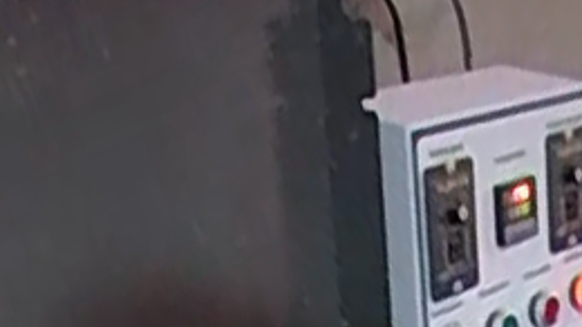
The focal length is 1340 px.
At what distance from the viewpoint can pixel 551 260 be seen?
1074 mm

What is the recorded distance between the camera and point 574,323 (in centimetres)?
111.1

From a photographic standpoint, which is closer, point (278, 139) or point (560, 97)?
point (278, 139)

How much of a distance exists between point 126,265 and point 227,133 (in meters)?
0.114

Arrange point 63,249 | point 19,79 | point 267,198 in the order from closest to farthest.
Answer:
point 19,79 → point 63,249 → point 267,198

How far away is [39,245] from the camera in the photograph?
0.871 meters

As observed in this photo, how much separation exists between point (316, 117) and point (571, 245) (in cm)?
26.2

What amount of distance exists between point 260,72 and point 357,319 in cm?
21.8

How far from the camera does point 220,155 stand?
3.107ft

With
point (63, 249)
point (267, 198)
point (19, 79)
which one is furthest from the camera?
point (267, 198)

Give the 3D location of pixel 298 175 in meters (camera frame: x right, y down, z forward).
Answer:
(0.006, 0.009, 0.990)

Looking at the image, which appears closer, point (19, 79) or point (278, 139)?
point (19, 79)

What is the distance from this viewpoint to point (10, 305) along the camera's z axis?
33.60 inches

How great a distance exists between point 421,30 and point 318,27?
33.2 cm

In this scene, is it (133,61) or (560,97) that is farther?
(560,97)

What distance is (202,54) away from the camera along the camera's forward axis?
35.21 inches

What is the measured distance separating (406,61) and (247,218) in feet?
0.869

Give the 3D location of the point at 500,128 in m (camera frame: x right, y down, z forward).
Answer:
(0.159, -0.027, 1.015)

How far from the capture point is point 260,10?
92.0 cm

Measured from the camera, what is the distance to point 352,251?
1.004 meters

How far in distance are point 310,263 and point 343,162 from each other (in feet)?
0.272

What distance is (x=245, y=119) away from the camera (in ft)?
3.094

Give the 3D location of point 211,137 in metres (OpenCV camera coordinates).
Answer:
(-0.054, -0.017, 0.931)
